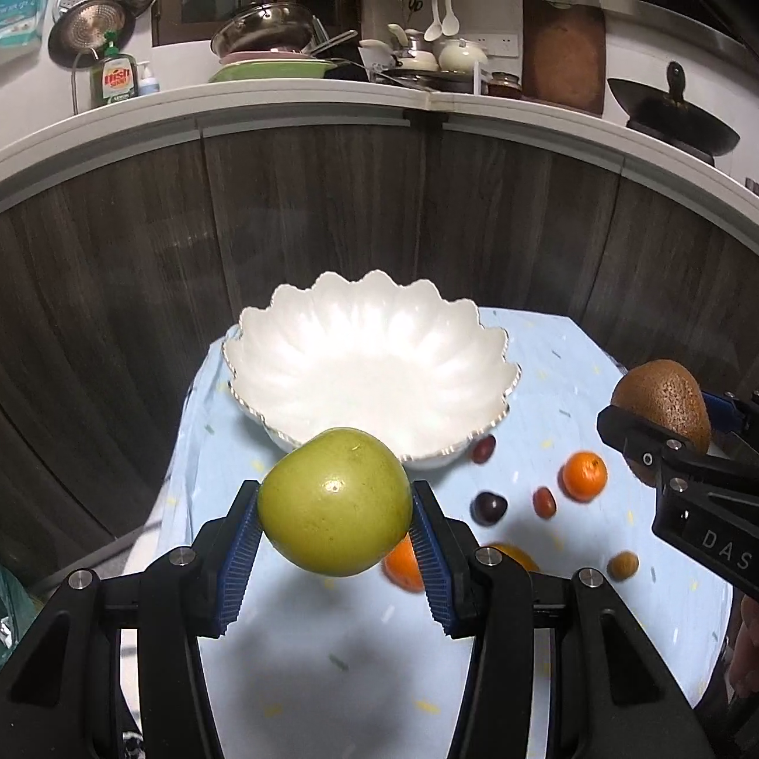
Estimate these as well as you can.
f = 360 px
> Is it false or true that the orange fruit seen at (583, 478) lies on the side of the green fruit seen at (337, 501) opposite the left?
true
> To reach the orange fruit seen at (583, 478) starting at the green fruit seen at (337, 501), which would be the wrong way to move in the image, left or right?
left
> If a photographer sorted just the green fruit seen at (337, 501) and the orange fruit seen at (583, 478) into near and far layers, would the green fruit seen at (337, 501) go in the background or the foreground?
the foreground
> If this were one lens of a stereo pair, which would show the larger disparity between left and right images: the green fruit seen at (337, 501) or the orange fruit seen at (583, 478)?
the green fruit
